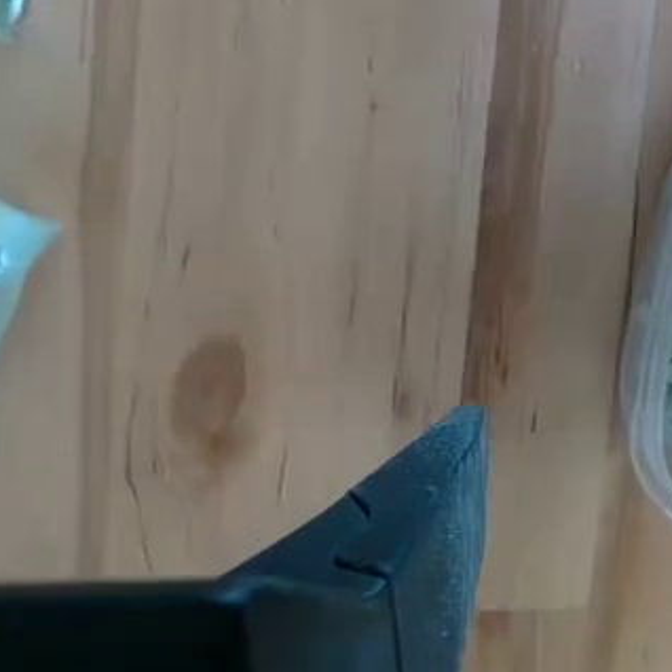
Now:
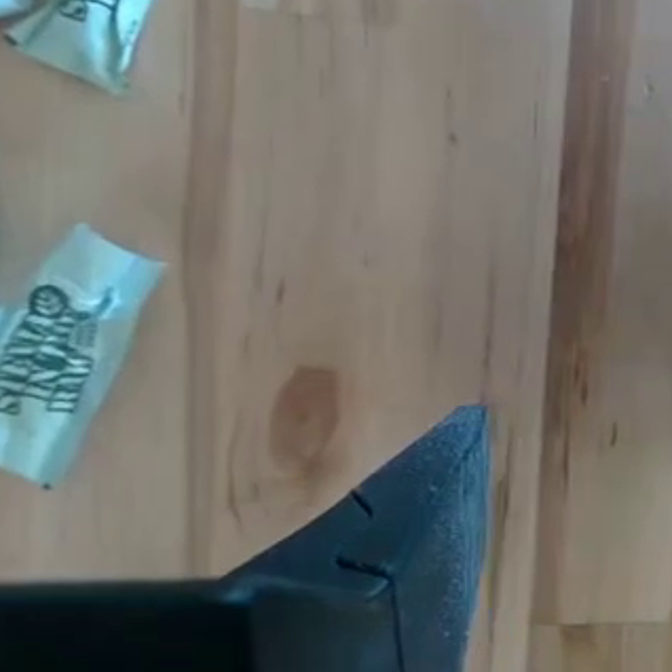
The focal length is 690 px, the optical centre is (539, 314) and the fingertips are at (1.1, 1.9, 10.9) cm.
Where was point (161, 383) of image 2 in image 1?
[52, 350]
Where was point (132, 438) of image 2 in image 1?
[16, 406]
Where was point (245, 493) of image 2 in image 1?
[144, 468]
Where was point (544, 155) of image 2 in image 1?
[469, 128]
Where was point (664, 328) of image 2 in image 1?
[589, 310]
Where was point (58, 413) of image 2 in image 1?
out of view
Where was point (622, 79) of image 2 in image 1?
[553, 52]
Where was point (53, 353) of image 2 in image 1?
out of view
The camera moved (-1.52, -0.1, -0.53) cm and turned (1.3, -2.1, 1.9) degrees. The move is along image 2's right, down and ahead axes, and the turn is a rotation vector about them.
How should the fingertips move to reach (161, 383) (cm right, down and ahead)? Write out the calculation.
Same point in image 1: (52, 350)
Lens distortion: small
With the camera's turn undone = (52, 350) rotated by (-1.3, 2.1, -1.9) degrees = (90, 380)
Disparity in x = 90 − 161 = -71 px
Pixels from centre = 90 − 539 = -449 px
Depth = (focal length × move right − pixels from centre × move ahead) / disparity = (690 × (-1.52) − (-449) × (-0.53)) / (-71) = (-1048.8 − 237.97) / (-71) = -1286.77 / (-71) = 18.1 cm
Right of the camera = (x − centre x) × depth / focal length = (161 − 539) × 18.1 / 690 = -9.9 cm
Down from the camera = (y − centre y) × depth / focal length = (383 − 314) × 18.1 / 690 = 1.8 cm
Offset = (right, down, depth) − fingertips = (-9.9, 1.8, 18.1) − (1.1, 1.9, 10.9) = (-11.0, -0.1, 7.2) cm
Between the fingers? no
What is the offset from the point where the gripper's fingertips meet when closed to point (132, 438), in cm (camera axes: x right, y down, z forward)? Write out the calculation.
Same point in image 1: (16, 406)
Lens distortion: small
With the camera's turn undone = (16, 406) rotated by (-1.3, 2.1, -1.9) degrees = (57, 436)
Disparity in x = 57 − 132 = -75 px
Pixels from centre = 57 − 539 = -482 px
Depth = (focal length × move right − pixels from centre × move ahead) / disparity = (690 × (-1.52) − (-482) × (-0.53)) / (-75) = (-1048.8 − 255.46) / (-75) = -1304.26 / (-75) = 17.4 cm
Right of the camera = (x − centre x) × depth / focal length = (132 − 539) × 17.4 / 690 = -10.3 cm
Down from the camera = (y − centre y) × depth / focal length = (438 − 314) × 17.4 / 690 = 3.1 cm
Offset = (right, down, depth) − fingertips = (-10.3, 3.1, 17.4) − (1.1, 1.9, 10.9) = (-11.4, 1.2, 6.5) cm
Between the fingers? no
